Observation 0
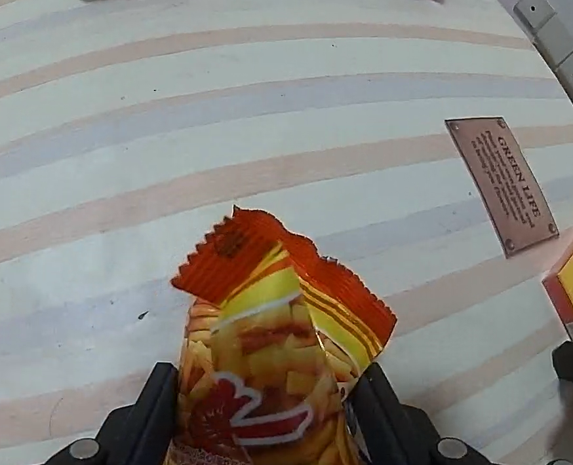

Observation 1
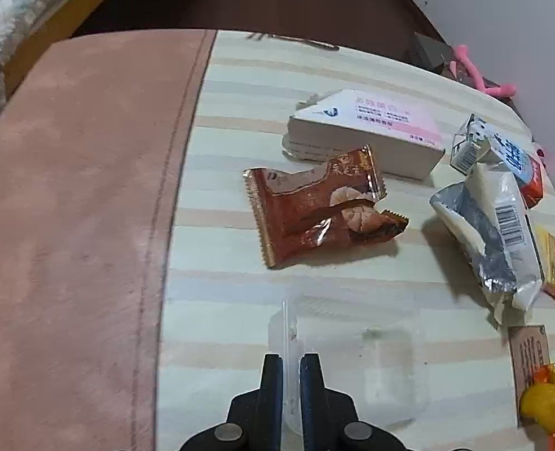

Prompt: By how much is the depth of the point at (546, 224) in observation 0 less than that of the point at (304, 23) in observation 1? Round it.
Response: 107cm

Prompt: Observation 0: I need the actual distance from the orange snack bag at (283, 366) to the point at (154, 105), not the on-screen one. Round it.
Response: 13cm

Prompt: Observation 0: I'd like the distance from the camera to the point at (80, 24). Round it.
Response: 17cm

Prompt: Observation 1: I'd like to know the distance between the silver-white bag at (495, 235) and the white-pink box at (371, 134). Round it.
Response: 10cm

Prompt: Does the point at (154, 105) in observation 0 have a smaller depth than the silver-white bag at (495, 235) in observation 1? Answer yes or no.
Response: Yes

